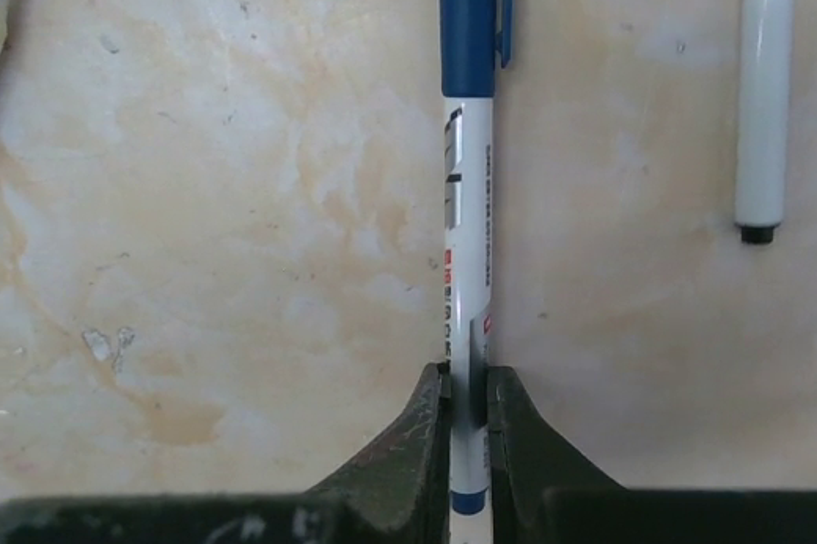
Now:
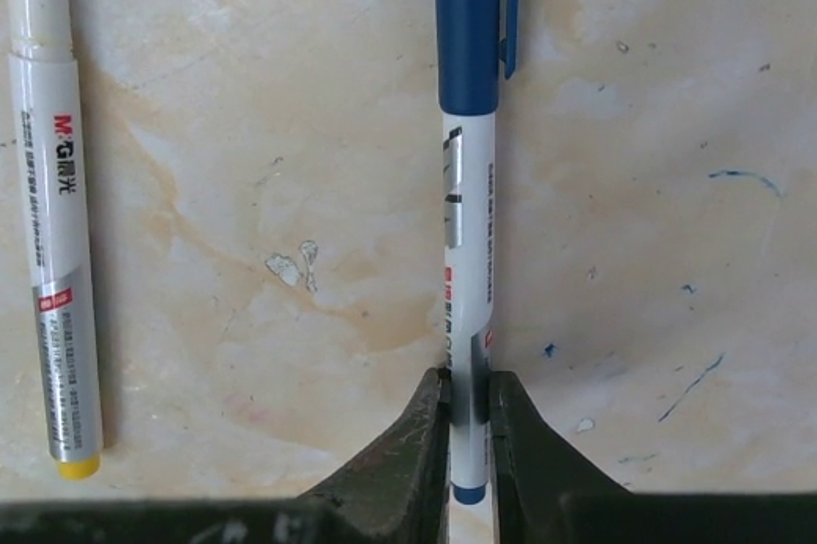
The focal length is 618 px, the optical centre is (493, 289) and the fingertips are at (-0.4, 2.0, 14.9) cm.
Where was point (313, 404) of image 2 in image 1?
[79, 473]
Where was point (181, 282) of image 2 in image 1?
out of view
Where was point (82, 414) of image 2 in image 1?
out of view
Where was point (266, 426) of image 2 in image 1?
[29, 479]
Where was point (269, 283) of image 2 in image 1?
[79, 352]
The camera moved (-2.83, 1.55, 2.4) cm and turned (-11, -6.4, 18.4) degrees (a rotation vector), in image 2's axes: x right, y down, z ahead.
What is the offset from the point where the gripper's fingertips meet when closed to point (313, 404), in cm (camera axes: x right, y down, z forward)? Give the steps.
Same point in image 1: (79, 473)
Lens distortion: small
Corrected for the turn = (79, 473) rotated by (11, 6.4, -18.4) degrees = (241, 441)
Disparity in x = 241 - 313 = -72 px
Pixels from centre = 241 - 493 = -252 px
Depth = (focal length * move right - pixels from centre * move ahead) / disparity = (618 * (-2.83) - (-252) * 2.4) / (-72) = (-1748.94 - (-604.8)) / (-72) = -1144.14 / (-72) = 15.9 cm
Right of the camera = (x - centre x) * depth / focal length = (313 - 493) * 15.9 / 618 = -4.6 cm
Down from the camera = (y - centre y) * depth / focal length = (404 - 289) * 15.9 / 618 = 3.0 cm
Offset = (right, down, depth) - fingertips = (-4.6, 3.0, 15.9) - (-0.4, 2.0, 14.9) = (-4.2, 1.0, 1.0) cm
Between the fingers? maybe
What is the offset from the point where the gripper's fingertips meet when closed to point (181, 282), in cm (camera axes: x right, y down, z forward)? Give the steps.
Same point in image 1: out of view, so can't triangulate
Estimated depth ~ 13.5 cm
Right of the camera = (x - centre x) * depth / focal length = (181 - 493) * 13.5 / 618 = -6.8 cm
Down from the camera = (y - centre y) * depth / focal length = (282 - 289) * 13.5 / 618 = -0.2 cm
Offset = (right, down, depth) - fingertips = (-6.8, -0.2, 13.5) - (-0.4, 2.0, 14.9) = (-6.4, -2.2, -1.4) cm
Between the fingers? no
